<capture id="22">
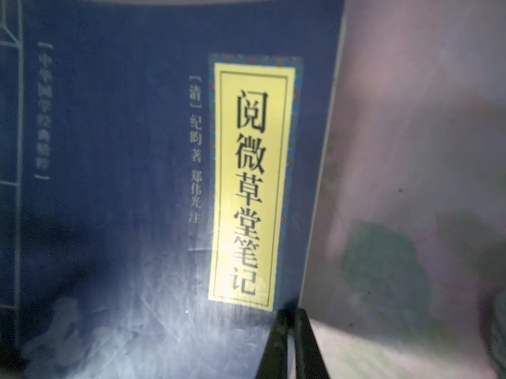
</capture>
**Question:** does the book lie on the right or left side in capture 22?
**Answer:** left

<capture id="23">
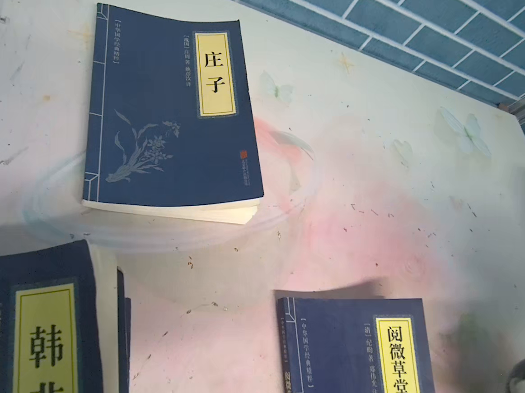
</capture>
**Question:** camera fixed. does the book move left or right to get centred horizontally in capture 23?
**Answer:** right

